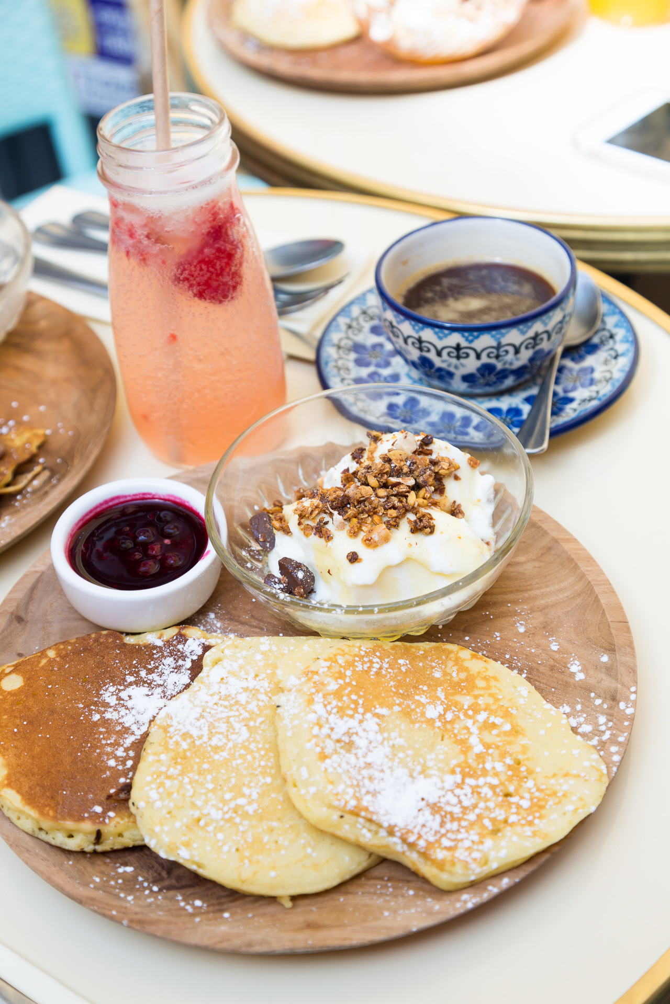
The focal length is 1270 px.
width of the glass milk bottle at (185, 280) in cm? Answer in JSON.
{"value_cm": 5.8}

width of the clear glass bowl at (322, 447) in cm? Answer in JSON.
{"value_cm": 12.3}

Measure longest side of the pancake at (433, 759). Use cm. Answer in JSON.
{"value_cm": 10.2}

